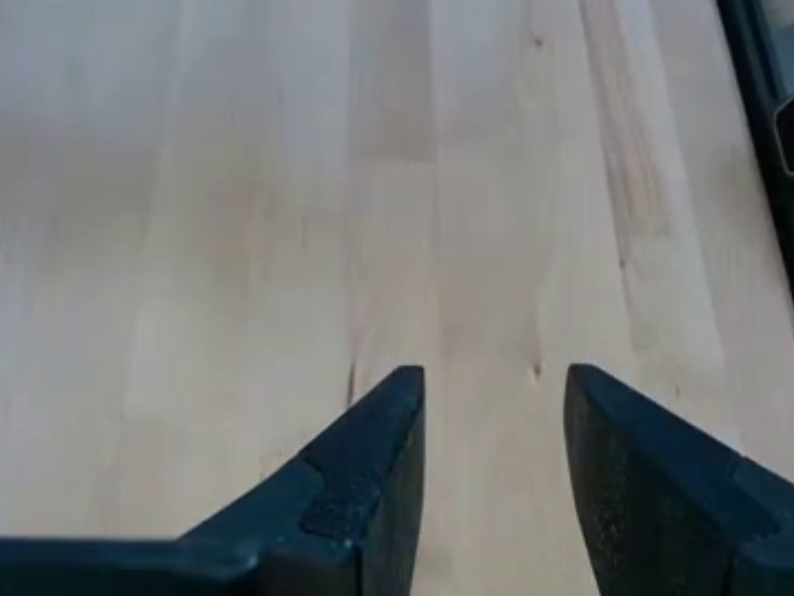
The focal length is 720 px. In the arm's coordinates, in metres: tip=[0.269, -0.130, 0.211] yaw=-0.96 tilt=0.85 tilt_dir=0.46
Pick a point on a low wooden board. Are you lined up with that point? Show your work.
Low wooden board: at (265, 127)
Spot straight below the gripper: (364, 554)
Gap right in the picture ≈ -0.063 m
Gap up in the picture ≈ 0.210 m
Picture right, in the arm's axes = (cos(yaw), sin(yaw)) = (cos(-0.96), sin(-0.96)) = (0.574, -0.819)
Picture up, in the arm's axes = (-sin(yaw), cos(yaw)) = (0.819, 0.574)
Move = gap right × picture right + gap up × picture up = -0.063 × (0.574, -0.819) + 0.210 × (0.819, 0.574) = (0.136, 0.172) m
Target = tip + move = (0.269, -0.130) + (0.136, 0.172) = (0.405, 0.042) m
Distance to move = √(0.136² + 0.172²) = 0.219 m
Lined up (within 0.02 m)? 0.219 ≥ 0.02, so no
